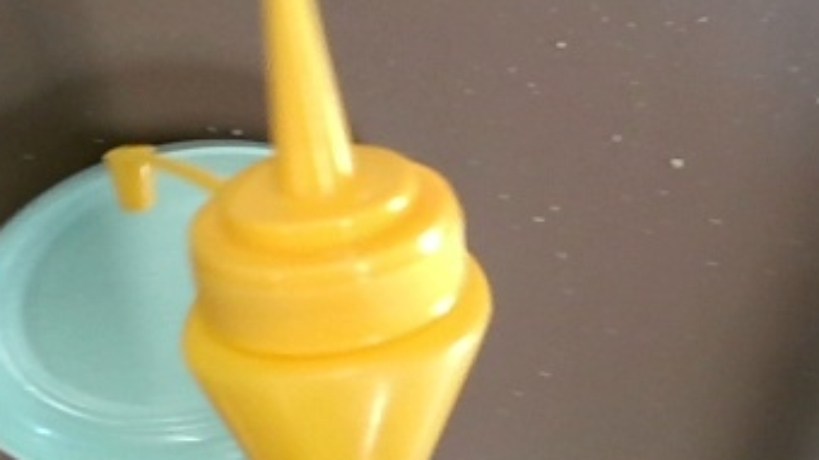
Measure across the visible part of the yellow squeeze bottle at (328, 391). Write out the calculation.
Actual size ≈ 3.6 cm
Opposite edges: (187, 356), (443, 421)
Size in pixels = sqrt((443 - 187)^2 + (421 - 356)^2) = 264 px
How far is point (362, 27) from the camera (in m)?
0.359
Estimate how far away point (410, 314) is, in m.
0.119
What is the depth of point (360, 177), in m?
0.125
